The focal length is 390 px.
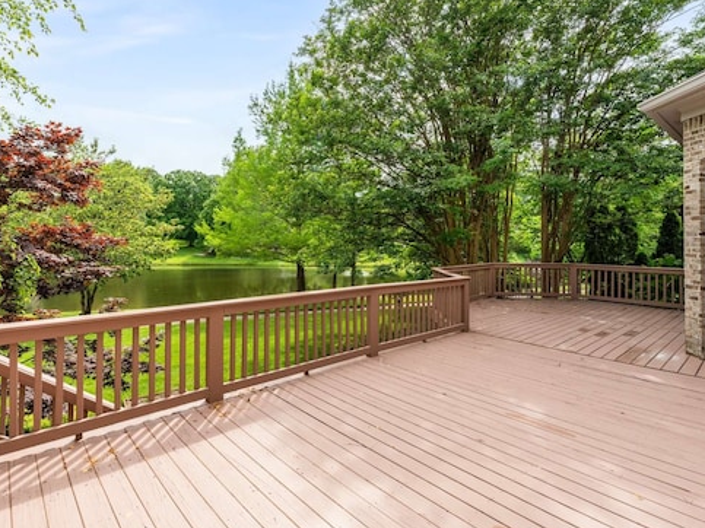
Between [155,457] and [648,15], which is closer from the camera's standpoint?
[155,457]

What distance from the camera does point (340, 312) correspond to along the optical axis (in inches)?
174

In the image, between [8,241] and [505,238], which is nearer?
[8,241]

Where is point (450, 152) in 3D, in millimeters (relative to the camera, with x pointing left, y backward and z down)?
(-2589, -10839, -3067)

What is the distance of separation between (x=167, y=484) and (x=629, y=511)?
2.47 m

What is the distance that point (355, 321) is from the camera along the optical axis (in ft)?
15.2

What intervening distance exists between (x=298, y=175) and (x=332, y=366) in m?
7.69

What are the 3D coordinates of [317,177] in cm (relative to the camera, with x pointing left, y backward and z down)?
(103, -1067, -243)

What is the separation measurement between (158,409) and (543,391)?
3.46 metres

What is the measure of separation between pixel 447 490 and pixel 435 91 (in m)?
10.5

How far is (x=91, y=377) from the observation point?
6408 millimetres

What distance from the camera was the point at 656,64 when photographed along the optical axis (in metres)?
9.63

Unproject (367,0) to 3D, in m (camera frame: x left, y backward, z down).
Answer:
(-0.36, -10.53, -7.29)

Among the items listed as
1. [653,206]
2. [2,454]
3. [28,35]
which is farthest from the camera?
[653,206]

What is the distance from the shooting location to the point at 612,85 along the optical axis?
390 inches

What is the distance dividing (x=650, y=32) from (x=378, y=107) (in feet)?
21.1

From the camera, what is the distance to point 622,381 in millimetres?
4335

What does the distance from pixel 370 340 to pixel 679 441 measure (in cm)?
273

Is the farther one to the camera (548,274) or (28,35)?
(548,274)

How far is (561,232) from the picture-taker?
11591 mm

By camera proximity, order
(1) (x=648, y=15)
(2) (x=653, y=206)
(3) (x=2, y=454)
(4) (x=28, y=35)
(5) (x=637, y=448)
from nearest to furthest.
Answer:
(3) (x=2, y=454) < (5) (x=637, y=448) < (4) (x=28, y=35) < (1) (x=648, y=15) < (2) (x=653, y=206)

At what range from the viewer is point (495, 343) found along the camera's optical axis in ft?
18.7

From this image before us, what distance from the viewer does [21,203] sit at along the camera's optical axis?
5334mm
